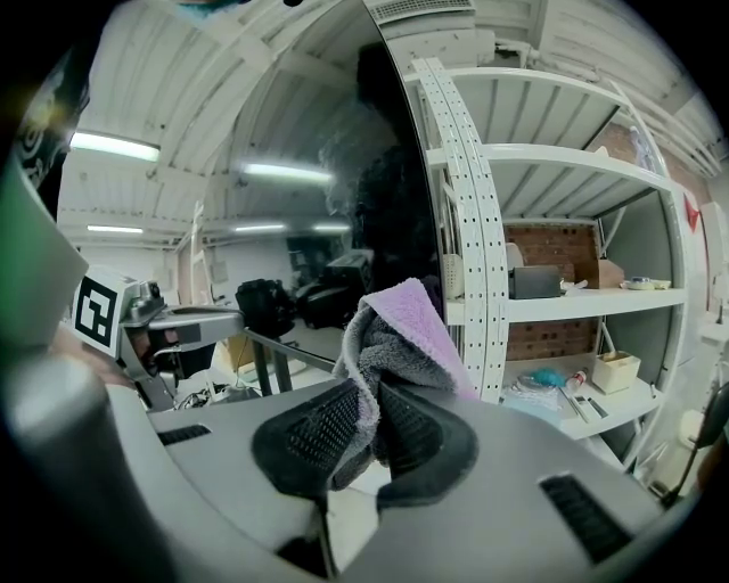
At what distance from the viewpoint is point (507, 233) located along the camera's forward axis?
2.759ft

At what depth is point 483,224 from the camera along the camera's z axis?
0.347 m

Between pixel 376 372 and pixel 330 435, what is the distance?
0.044m

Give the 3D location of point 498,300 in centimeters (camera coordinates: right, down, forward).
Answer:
(29.7, 2.2, 34.0)

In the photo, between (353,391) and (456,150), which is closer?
(353,391)

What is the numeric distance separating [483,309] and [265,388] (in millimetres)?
920

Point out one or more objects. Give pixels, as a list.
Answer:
- cloth [393,336]

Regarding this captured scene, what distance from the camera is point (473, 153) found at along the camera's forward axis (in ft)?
1.130

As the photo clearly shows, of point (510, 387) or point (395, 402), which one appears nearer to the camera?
point (395, 402)

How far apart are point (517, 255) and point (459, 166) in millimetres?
546

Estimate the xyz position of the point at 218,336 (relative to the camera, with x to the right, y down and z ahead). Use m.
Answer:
(-0.188, 0.057, 0.169)

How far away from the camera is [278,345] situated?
0.814 ft

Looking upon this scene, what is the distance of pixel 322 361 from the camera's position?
0.617ft

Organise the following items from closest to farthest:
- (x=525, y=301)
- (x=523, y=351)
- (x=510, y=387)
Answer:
(x=525, y=301) < (x=510, y=387) < (x=523, y=351)

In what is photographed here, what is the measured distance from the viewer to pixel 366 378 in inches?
3.89

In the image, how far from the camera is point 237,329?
17.4cm

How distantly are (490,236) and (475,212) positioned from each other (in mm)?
67

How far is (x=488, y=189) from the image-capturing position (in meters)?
0.340
